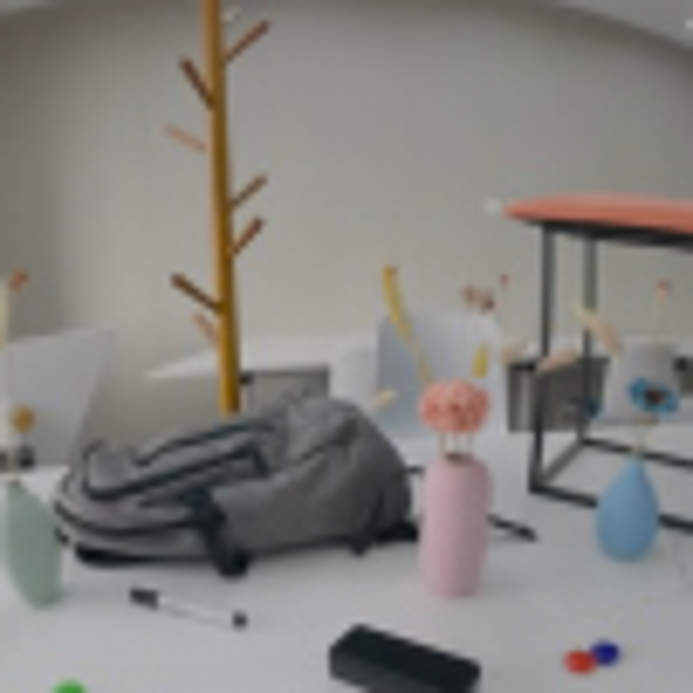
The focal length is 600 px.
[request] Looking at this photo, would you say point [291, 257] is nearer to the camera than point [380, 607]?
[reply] no
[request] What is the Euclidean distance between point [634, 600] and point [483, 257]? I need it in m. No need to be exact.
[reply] about 2.4 meters
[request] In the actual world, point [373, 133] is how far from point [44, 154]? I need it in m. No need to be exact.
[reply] about 1.5 meters
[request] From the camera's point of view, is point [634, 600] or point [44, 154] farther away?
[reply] point [44, 154]
